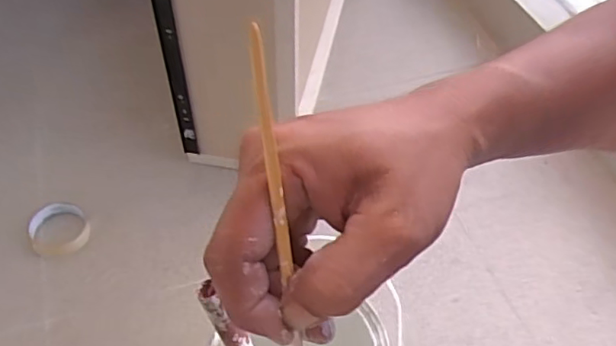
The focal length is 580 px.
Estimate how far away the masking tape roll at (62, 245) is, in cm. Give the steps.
Edge pixels: (27, 229), (90, 229)
True size: about 9.3 cm
Size in pixels = 90 - 27 = 63 px
Distance = focal length * true size / size in pixels = 580 * 9.3 / 63 = 85.6 cm
